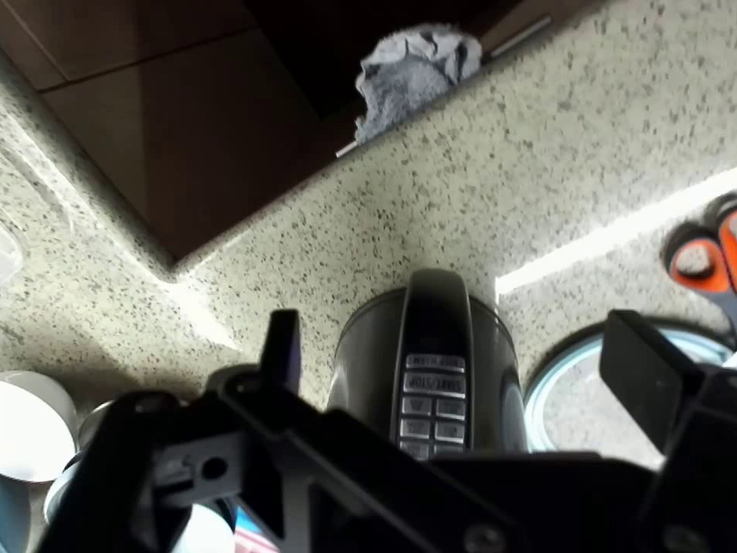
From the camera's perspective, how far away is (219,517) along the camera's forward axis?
0.499 metres

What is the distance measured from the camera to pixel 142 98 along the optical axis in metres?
0.626

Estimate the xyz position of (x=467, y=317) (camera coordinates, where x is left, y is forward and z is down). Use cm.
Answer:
(-5.3, 30.1, 2.2)

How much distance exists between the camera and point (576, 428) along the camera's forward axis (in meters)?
0.514

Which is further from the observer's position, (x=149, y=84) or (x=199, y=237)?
(x=149, y=84)

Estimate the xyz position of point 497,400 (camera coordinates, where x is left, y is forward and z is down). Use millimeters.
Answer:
(-85, 375, 82)

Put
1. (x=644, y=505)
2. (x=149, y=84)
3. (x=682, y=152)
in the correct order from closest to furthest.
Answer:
(x=644, y=505) → (x=682, y=152) → (x=149, y=84)

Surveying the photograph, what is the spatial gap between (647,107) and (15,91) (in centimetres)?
46.3

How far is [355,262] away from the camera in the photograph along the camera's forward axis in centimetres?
45.8

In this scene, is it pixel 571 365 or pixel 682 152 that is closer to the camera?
pixel 682 152

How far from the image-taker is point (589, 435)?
1.696 ft

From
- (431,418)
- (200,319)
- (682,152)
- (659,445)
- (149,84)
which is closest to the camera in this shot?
(659,445)

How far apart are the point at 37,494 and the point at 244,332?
12.49 inches

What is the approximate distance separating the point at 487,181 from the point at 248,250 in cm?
19.8

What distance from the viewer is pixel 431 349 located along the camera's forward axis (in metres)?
0.276

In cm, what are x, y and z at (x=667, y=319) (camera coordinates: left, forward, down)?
(-23.5, 45.2, 3.4)

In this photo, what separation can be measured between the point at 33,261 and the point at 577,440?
20.33 inches

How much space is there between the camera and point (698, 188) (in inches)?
15.77

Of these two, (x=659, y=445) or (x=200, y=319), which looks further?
(x=200, y=319)

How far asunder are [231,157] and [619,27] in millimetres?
519

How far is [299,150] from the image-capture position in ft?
3.307

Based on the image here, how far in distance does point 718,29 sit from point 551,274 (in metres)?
0.189

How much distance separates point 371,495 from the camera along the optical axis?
0.080 metres
